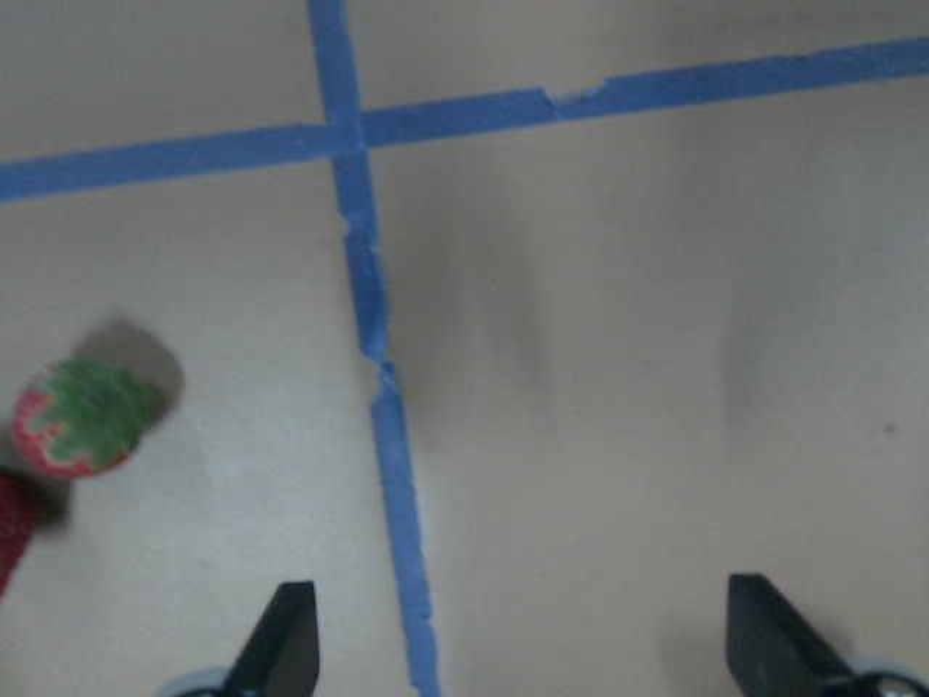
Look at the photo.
### quick check: the strawberry at column 82, row 417 left or right of the tool tip
Left

### Estimate depth: the strawberry at column 82, row 417. Report lengths in m.
About 0.165m

### Please report the up or down distance, in the wrist camera image, between the gripper's pointing line and the strawberry at column 82, row 417. Report lengths in m.
Up by 0.041m

